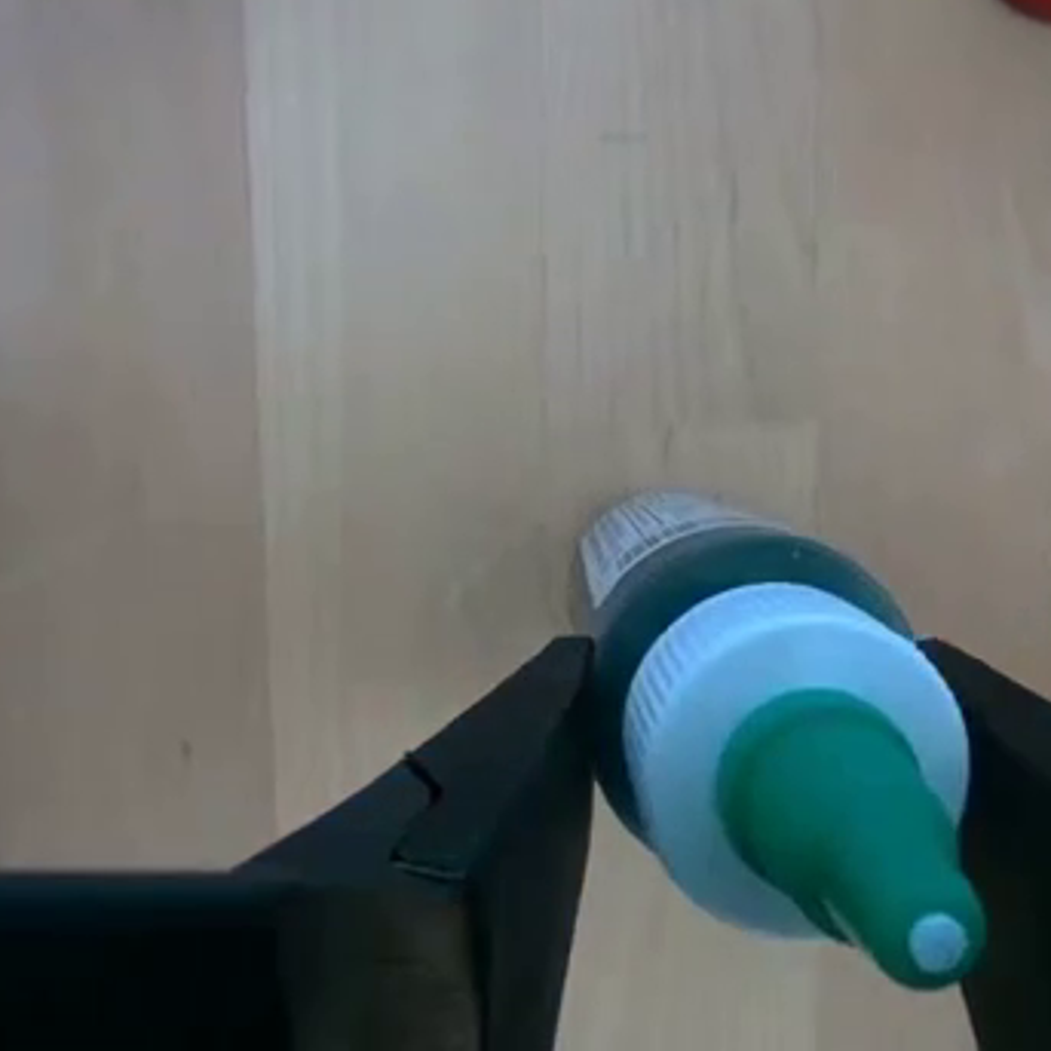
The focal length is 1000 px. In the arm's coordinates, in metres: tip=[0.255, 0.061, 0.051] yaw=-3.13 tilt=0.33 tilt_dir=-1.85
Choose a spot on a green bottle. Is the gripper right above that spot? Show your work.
Green bottle: at (706, 608)
Where the gripper would land: (744, 682)
Error right in the image ~ -0.007 m
Error up in the image ~ 0.011 m
Image right, in the arm's axes = (cos(yaw), sin(yaw)) = (cos(-3.13), sin(-3.13)) = (-1.000, -0.012)
Image up, in the arm's axes = (-sin(yaw), cos(yaw)) = (0.012, -1.000)
Move = error right * image right + error up * image up = -0.007 * (-1.000, -0.012) + 0.011 * (0.012, -1.000) = (0.007, -0.011) m
Target = tip + move = (0.255, 0.061) + (0.007, -0.011) = (0.262, 0.050) m
Distance to move = sqrt(0.007**2 + (-0.011)**2) = 0.013 m
Lined up (within 0.02 m)? 0.013 < 0.02, so yes
